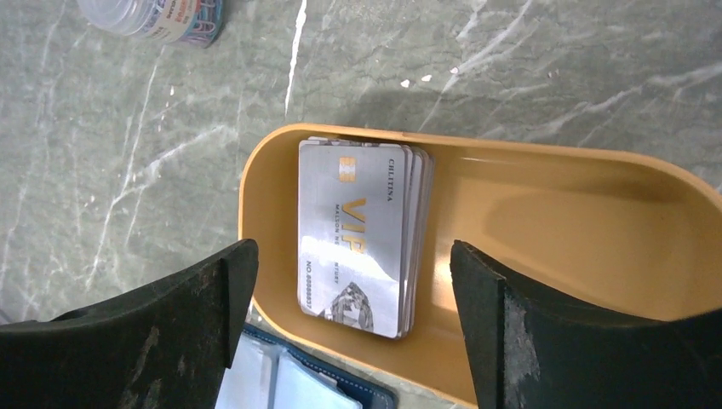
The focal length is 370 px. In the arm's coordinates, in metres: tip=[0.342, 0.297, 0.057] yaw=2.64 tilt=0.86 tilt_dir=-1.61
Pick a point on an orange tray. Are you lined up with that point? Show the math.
Orange tray: at (598, 219)
Where the gripper would land, going straight down: (376, 238)
Offset right in the picture ≈ 0.088 m
Offset up in the picture ≈ 0.013 m
Picture right, in the arm's axes = (cos(yaw), sin(yaw)) = (cos(2.64), sin(2.64)) = (-0.877, 0.481)
Picture up, in the arm's axes = (-sin(yaw), cos(yaw)) = (-0.481, -0.877)
Move = offset right × picture right + offset up × picture up = 0.088 × (-0.877, 0.481) + 0.013 × (-0.481, -0.877) = (-0.083, 0.031) m
Goal = tip + move = (0.342, 0.297) + (-0.083, 0.031) = (0.259, 0.328) m
Length of the move = √((-0.083)² + 0.031²) = 0.089 m
Lined up (within 0.02 m)? 0.089 ≥ 0.02, so no
